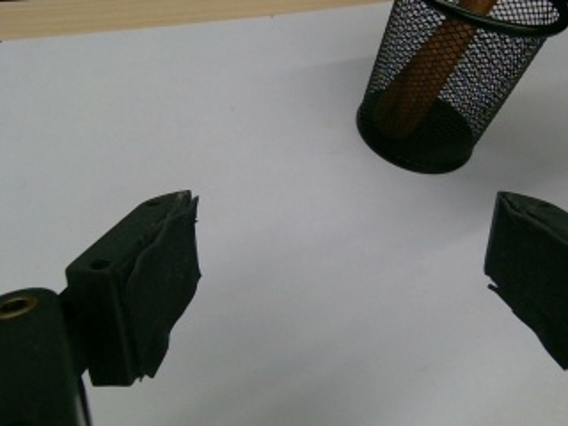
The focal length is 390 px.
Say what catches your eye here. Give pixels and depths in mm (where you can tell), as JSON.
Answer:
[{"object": "brush handle", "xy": [430, 68], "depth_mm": 194}, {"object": "mesh cup", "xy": [451, 84]}]

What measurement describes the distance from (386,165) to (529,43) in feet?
0.326

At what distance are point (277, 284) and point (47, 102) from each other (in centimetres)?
18.0

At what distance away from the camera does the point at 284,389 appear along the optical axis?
0.155 meters

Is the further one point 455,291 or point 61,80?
point 61,80

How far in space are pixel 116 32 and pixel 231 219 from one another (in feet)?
0.625

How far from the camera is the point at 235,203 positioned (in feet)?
0.689

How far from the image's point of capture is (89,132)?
23.0 centimetres

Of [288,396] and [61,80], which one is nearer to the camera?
[288,396]

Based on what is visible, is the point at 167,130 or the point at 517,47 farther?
the point at 167,130

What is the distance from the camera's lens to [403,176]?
23.6 centimetres

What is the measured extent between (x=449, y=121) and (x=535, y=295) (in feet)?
0.519

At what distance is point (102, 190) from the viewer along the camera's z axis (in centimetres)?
20.6

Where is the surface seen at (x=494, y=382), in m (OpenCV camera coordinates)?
(0.094, 0.076, 0.163)

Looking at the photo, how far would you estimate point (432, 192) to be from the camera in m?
0.230

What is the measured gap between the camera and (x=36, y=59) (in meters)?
0.265

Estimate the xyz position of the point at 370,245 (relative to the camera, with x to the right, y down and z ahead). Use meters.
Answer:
(0.046, 0.017, 0.201)

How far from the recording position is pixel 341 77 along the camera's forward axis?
0.293m
